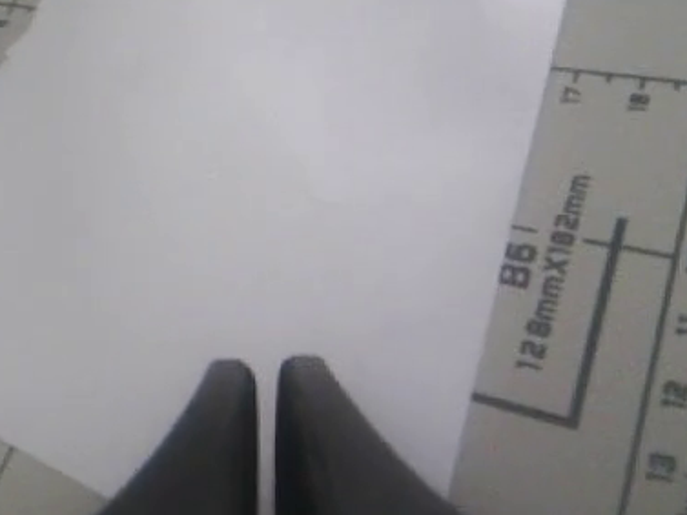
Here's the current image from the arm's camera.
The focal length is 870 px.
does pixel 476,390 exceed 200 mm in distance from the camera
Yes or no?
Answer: no
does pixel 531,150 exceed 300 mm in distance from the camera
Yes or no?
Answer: no
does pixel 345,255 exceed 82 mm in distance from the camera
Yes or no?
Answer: yes
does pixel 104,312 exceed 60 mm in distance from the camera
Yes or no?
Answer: yes
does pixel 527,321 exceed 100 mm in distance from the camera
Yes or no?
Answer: yes
